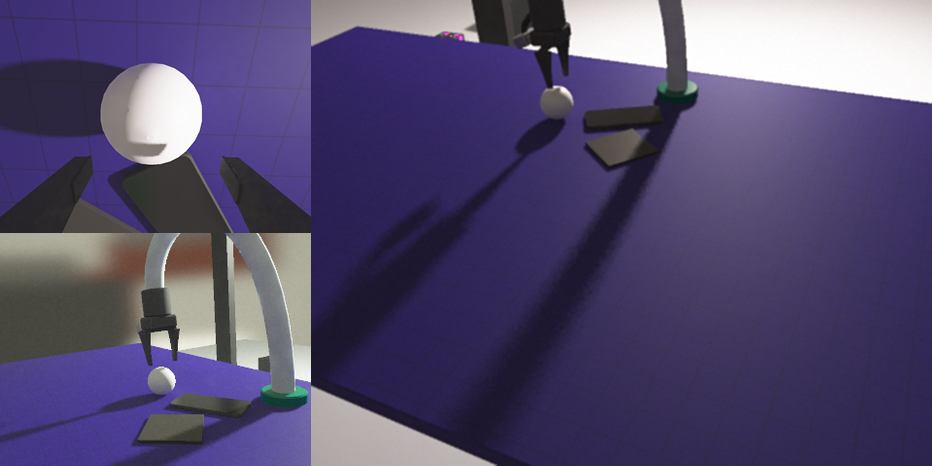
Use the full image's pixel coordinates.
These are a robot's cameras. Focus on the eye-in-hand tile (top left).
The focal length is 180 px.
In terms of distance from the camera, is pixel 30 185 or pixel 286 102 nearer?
pixel 286 102

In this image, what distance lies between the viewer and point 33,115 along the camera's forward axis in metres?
0.160

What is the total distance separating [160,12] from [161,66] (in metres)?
0.051

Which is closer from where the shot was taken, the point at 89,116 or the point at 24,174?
the point at 89,116

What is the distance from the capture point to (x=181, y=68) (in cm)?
14.5

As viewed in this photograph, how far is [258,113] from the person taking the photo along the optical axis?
160 mm

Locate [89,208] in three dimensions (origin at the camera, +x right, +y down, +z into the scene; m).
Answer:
(-0.071, 0.099, 0.195)

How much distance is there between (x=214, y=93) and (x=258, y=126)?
0.174 ft

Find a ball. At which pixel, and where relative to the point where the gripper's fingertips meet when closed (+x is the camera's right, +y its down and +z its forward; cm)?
(151,114), offset (-0.2, -2.4, 0.5)

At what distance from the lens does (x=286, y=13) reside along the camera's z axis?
0.429ft

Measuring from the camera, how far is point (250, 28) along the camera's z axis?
134 millimetres

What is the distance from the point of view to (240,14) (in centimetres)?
13.1

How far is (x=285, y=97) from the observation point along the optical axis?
0.506ft

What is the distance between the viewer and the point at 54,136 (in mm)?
168

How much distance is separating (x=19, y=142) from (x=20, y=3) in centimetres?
11.7

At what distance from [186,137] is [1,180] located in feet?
0.668

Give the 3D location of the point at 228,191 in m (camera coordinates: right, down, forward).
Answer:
(0.077, 0.079, 0.193)

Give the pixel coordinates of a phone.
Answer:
[176, 197]

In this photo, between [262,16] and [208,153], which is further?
[208,153]
